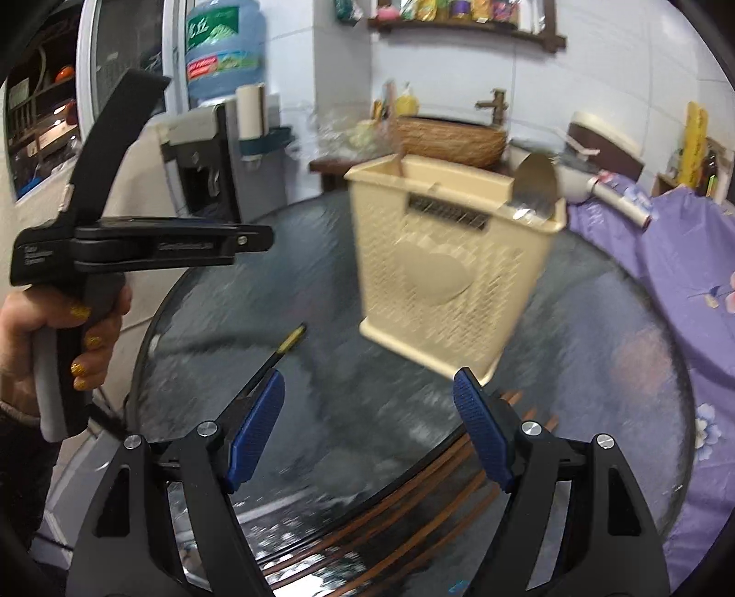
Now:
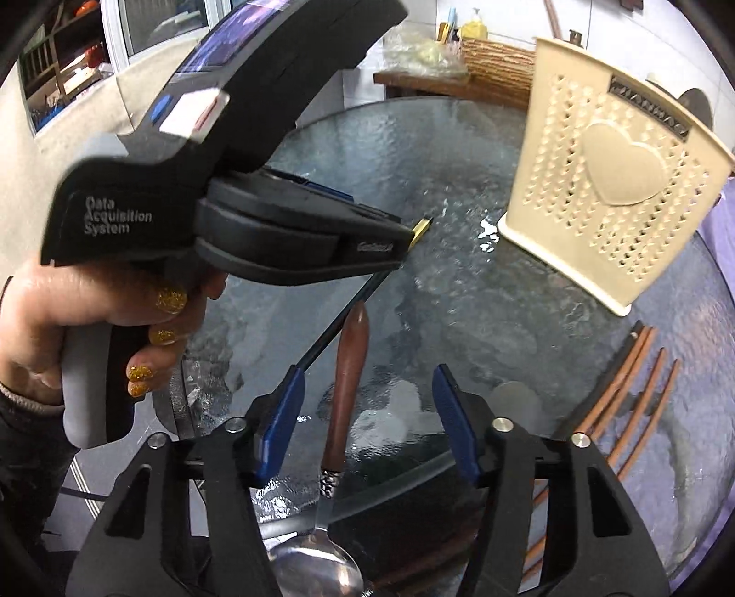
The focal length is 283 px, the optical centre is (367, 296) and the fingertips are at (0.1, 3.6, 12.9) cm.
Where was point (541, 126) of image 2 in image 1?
[366, 246]
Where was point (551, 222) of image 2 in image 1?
[396, 320]
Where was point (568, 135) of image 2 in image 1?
[385, 251]
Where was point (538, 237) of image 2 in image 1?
[390, 332]
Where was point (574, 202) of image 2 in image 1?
[407, 303]
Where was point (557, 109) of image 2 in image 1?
[371, 230]
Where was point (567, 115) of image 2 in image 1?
[380, 235]
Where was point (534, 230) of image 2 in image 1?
[385, 327]
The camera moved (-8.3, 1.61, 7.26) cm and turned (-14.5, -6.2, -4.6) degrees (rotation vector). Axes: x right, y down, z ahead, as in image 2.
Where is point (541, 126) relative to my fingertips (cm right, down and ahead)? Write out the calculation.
Same point in image 1: (366, 246)
Lens distortion: too large to triangulate
Depth ≈ 13.0 cm
Right of the camera ≈ 11.1 cm
Down from the camera ≈ -10.8 cm
Offset = (right, down, depth) - fingertips = (11.1, -10.8, 13.0) - (0.1, 3.6, 12.9) = (11.0, -14.4, 0.1) cm
Between the fingers? no
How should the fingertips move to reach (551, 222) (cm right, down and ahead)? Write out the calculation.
Same point in image 1: (396, 320)
Lens distortion: too large to triangulate
Depth ≈ 17.1 cm
Right of the camera ≈ 13.6 cm
Down from the camera ≈ -5.4 cm
Offset = (right, down, depth) - fingertips = (13.6, -5.4, 17.1) - (0.1, 3.6, 12.9) = (13.5, -9.0, 4.2) cm
Between the fingers? no
